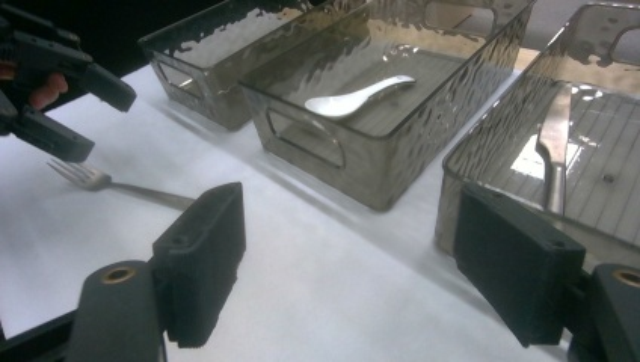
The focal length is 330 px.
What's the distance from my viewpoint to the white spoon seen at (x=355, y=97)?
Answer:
roughly 34.5 cm
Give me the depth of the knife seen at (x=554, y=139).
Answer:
roughly 28.2 cm
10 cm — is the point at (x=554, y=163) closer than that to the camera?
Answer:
no
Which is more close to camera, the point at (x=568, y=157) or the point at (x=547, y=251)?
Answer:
the point at (x=547, y=251)
